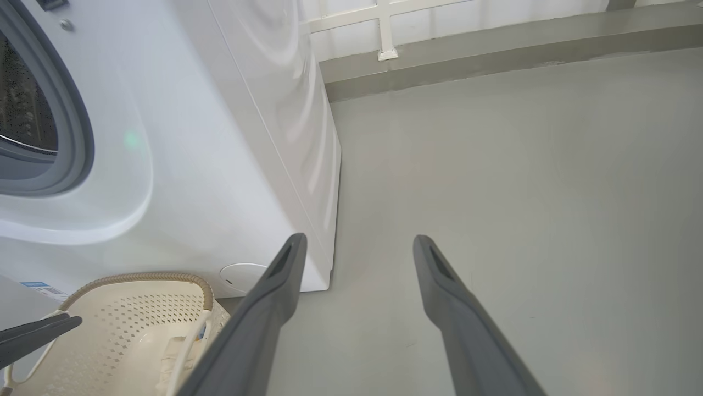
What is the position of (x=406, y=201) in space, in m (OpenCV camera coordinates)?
(0.116, 0.006, 0.570)

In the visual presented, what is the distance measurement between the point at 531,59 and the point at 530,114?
0.301 metres

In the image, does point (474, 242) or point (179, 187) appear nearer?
point (179, 187)

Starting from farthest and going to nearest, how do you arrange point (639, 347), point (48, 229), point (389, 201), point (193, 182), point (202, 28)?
point (389, 201) > point (48, 229) > point (639, 347) > point (193, 182) > point (202, 28)

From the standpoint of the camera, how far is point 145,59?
19.1 centimetres

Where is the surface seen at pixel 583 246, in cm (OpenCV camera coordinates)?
(36.6, 7.5, 42.0)

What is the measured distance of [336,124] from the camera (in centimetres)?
86.1

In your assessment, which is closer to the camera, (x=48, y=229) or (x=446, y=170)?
(x=48, y=229)

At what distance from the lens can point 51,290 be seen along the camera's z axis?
468 mm

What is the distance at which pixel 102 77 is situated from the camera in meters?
0.214

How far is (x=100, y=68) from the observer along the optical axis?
20.9 centimetres

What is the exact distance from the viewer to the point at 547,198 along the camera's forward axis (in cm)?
49.9

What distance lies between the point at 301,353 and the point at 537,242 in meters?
0.412

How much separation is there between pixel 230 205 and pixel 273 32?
0.218 m

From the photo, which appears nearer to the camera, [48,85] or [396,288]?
[48,85]

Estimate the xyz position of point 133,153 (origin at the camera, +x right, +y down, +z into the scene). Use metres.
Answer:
(-0.218, -0.045, 0.268)

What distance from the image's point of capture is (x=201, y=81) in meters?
0.203

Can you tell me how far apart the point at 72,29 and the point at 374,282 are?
450mm

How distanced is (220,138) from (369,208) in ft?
1.250

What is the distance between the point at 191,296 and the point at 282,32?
0.405m

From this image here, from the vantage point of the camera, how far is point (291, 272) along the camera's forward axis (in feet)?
0.281

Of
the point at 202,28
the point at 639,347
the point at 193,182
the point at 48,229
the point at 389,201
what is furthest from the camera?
the point at 389,201

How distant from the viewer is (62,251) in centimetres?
37.7
